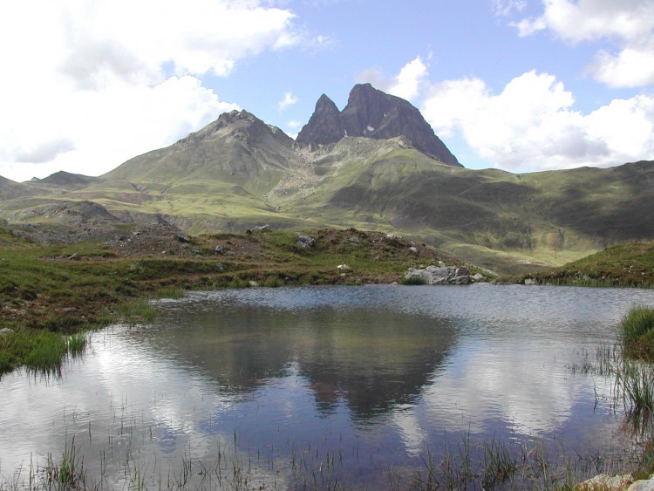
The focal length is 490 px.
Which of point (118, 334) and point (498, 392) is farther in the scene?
point (118, 334)

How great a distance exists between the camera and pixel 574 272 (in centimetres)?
7031

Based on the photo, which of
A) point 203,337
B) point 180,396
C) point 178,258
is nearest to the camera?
point 180,396

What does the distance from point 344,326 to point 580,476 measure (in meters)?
26.0

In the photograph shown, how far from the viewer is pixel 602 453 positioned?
49.5ft

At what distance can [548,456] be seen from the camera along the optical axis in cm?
1513

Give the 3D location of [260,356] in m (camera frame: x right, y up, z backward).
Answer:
(-3.96, -6.58, -28.95)

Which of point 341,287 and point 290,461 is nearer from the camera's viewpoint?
point 290,461

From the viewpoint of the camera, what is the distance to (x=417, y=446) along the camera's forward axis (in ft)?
52.5

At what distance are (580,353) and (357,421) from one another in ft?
56.6

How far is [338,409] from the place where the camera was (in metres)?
19.8

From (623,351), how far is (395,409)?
16629 millimetres

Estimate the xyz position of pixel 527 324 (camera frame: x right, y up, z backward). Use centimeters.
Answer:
(1619, -642, -3944)

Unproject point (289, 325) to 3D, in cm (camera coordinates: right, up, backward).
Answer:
(-300, -648, -3941)

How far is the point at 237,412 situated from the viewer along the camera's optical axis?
1948 cm

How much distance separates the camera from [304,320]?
1654 inches

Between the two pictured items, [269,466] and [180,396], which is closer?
[269,466]

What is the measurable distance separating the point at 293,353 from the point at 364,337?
6.97 metres

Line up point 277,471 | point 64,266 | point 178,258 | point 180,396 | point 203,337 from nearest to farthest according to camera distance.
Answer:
point 277,471 < point 180,396 < point 203,337 < point 64,266 < point 178,258

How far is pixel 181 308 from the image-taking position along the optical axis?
46969 millimetres

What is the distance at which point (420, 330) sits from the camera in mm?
37344

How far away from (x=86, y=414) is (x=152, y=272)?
145ft

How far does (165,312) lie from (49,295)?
30.7 ft
